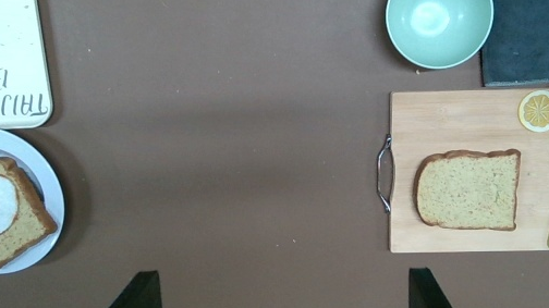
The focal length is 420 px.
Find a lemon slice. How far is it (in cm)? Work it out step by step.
Location: (540, 107)
Edge pixels: (540, 90), (540, 132)
Size in the image = 132 - 90 = 42 px
True size ~ 5.8 cm
Depth = focal length * true size / size in the image = 420 * 5.8 / 42 = 58.0 cm
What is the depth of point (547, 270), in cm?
62.6
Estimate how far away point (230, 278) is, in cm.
64.2
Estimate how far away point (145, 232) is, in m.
0.631
